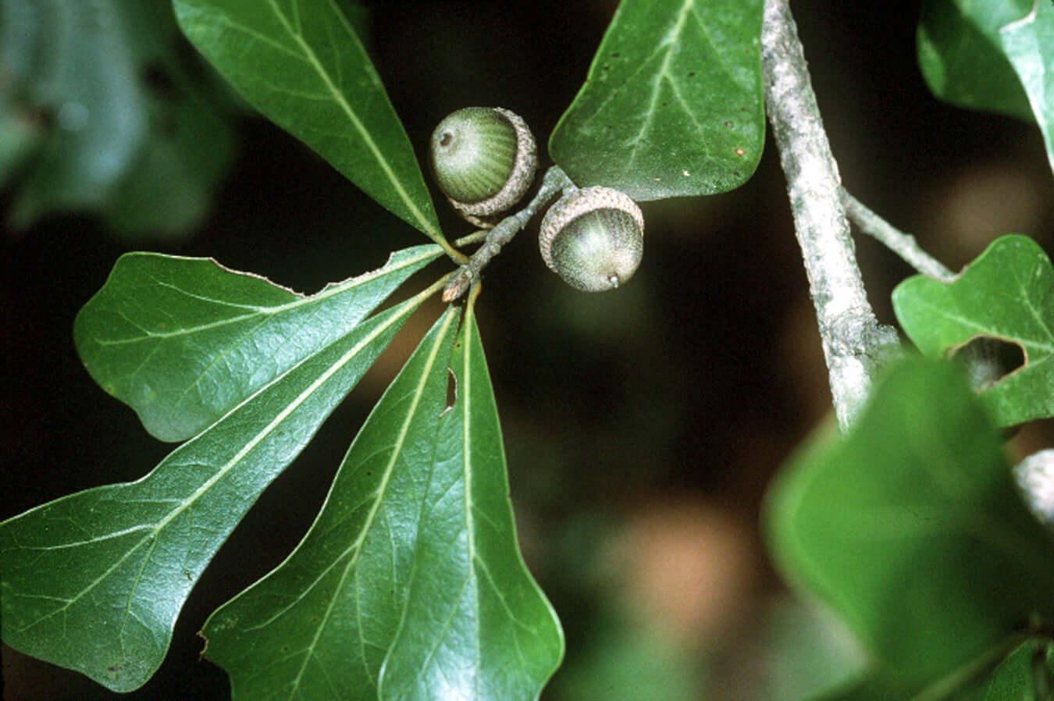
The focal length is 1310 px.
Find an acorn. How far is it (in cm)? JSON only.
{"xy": [482, 161], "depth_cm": 15.0}
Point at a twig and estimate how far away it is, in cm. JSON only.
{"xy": [506, 233], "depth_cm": 15.1}
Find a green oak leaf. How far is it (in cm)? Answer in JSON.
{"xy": [213, 333], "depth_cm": 14.8}
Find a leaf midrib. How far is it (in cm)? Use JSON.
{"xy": [232, 463], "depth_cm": 14.7}
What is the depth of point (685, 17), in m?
0.126
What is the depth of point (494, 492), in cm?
13.8
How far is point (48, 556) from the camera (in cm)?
14.5
